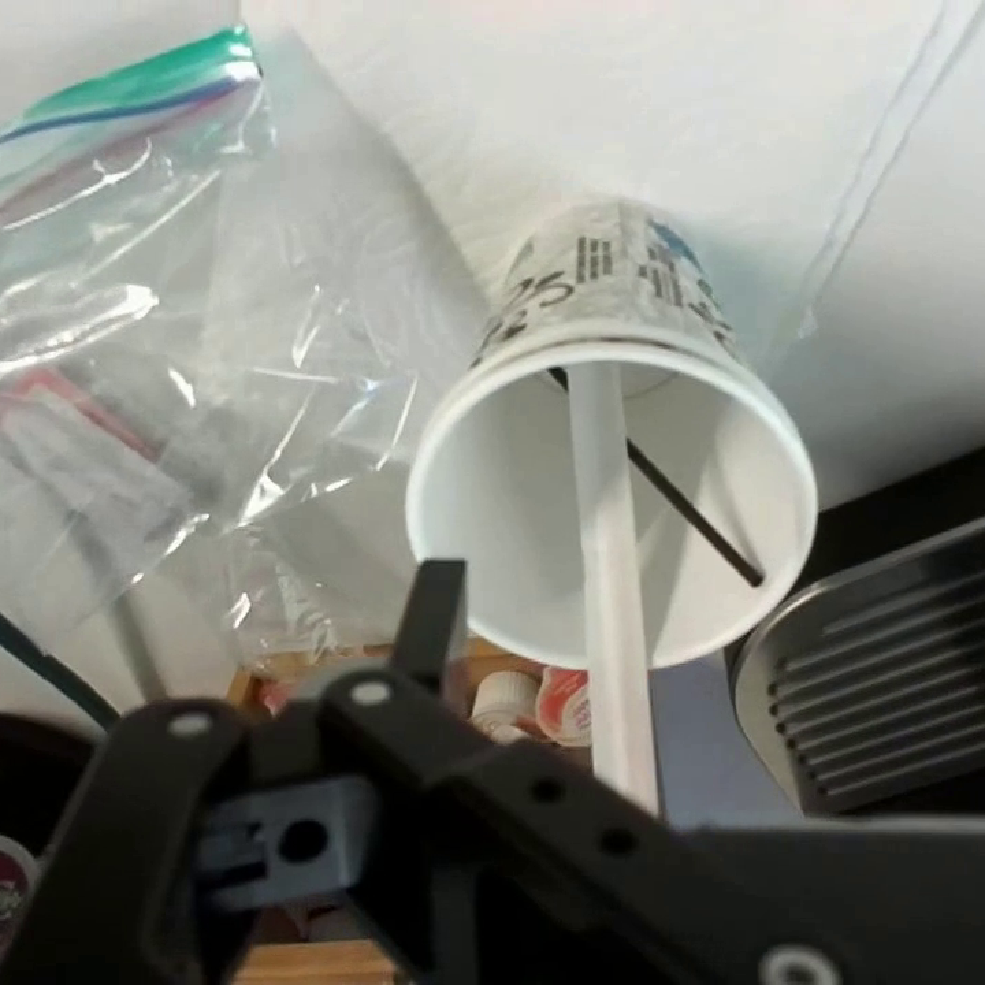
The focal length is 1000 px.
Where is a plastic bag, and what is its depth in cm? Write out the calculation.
Position in the image: (133, 357)
Opposite edges: (1, 131), (286, 509)
Size in the image = √((286 − 1)² + (509 − 131)²) = 473 px
Physical size ≈ 15.2 cm
Distance = focal length × physical size / size in the image = 1000 × 15.2 / 473 = 32.1 cm
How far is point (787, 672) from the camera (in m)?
0.357
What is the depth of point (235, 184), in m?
0.308
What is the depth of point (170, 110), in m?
0.280
